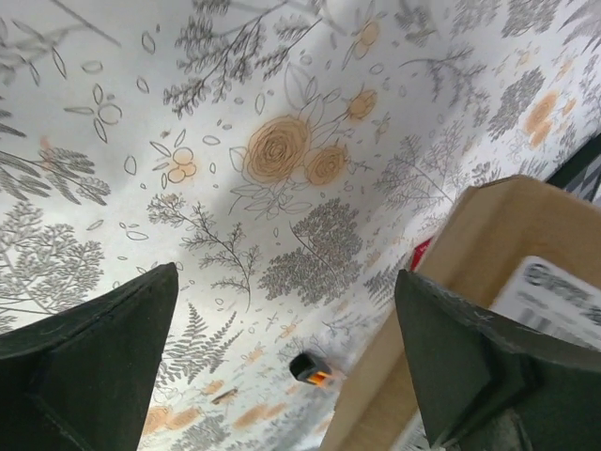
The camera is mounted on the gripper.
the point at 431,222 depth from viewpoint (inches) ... 15.0
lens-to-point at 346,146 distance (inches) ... 9.4
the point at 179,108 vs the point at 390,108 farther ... point at 390,108
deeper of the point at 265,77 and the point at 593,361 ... point at 265,77
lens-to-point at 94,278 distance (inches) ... 7.5
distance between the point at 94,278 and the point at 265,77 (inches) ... 4.9
